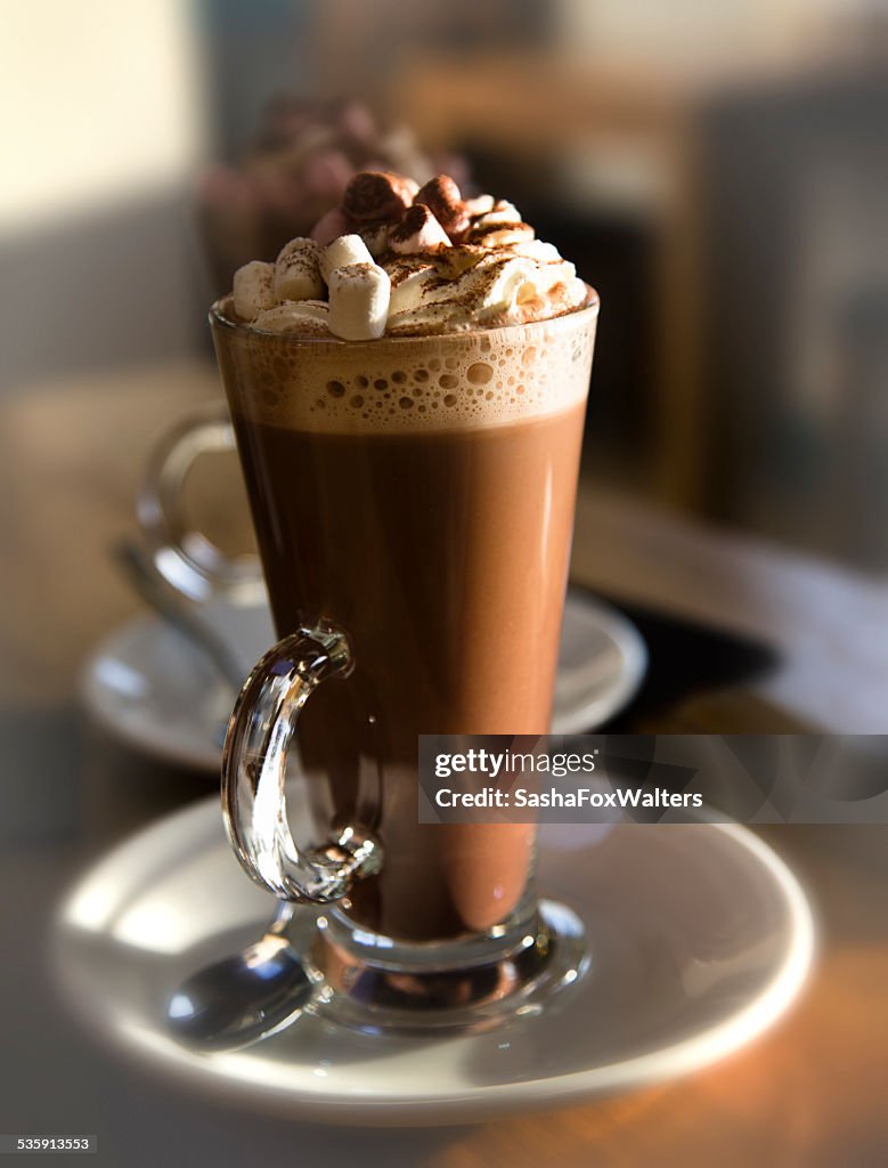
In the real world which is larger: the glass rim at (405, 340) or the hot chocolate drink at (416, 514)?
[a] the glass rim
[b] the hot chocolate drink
[b]
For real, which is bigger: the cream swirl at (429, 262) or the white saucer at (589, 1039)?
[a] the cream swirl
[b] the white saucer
[b]
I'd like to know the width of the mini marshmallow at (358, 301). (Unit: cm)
1.1 cm
